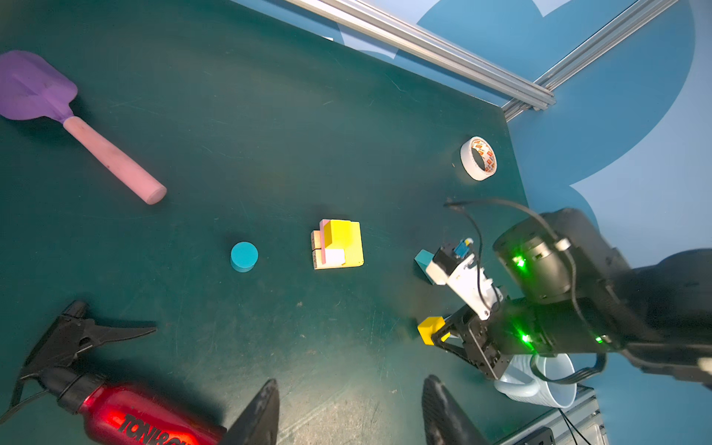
- Estimate the yellow cube seen at (337,229)'s real width, not how big it looks in the image.
(A) 18 millimeters (B) 38 millimeters (C) 9 millimeters
- B
- How far into the scene is the white mug, counting from the camera?
(A) 807 millimeters (B) 1547 millimeters (C) 220 millimeters (D) 421 millimeters
- D
- What's the distance to the yellow cube seen at (337,229) from the camera position?
(A) 473 millimeters (B) 676 millimeters (C) 331 millimeters (D) 967 millimeters
- C
